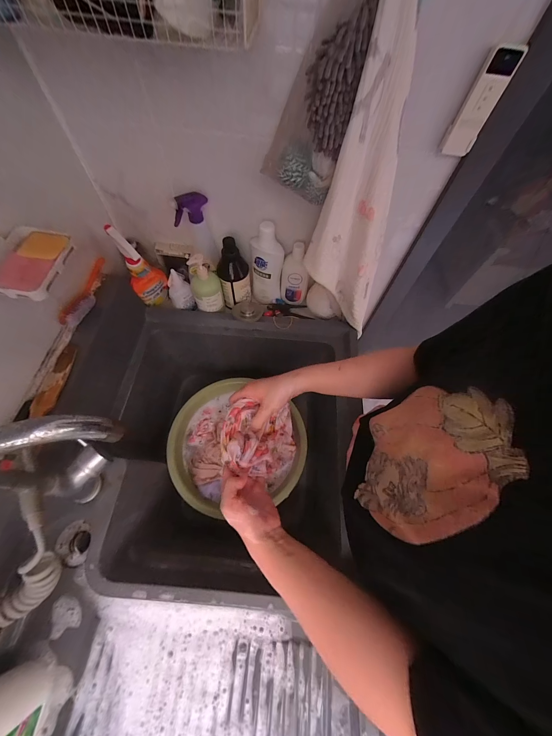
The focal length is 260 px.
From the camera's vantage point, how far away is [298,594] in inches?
12.41

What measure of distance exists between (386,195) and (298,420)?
1.653 ft

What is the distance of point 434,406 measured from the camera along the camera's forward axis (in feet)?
0.90

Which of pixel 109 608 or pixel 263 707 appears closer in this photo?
pixel 263 707

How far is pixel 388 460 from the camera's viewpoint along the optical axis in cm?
34.6

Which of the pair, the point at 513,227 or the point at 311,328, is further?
the point at 513,227

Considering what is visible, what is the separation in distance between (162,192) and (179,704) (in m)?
0.90

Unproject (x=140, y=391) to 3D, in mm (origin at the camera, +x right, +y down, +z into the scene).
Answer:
(-377, 65, 725)

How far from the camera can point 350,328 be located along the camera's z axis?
71.6cm

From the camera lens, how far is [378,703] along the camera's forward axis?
0.25 meters

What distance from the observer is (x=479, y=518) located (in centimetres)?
20.8

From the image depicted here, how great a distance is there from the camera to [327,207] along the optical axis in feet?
1.56

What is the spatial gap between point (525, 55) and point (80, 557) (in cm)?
100.0

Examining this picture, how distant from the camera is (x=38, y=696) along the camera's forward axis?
35.4 cm

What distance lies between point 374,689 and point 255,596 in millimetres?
200

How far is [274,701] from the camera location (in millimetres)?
359

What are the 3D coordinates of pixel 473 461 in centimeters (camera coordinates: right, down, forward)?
(17.9, 8.5, 23.6)

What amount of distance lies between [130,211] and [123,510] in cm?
65.0

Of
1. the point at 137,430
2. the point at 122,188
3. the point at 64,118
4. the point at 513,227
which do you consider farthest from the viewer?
the point at 513,227

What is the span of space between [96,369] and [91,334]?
0.08 m

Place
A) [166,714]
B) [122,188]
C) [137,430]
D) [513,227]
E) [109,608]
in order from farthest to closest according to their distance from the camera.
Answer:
[513,227] → [137,430] → [122,188] → [109,608] → [166,714]

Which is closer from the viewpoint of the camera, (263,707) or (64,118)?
(263,707)

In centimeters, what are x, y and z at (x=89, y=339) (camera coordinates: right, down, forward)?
(-40.9, -6.3, 57.3)
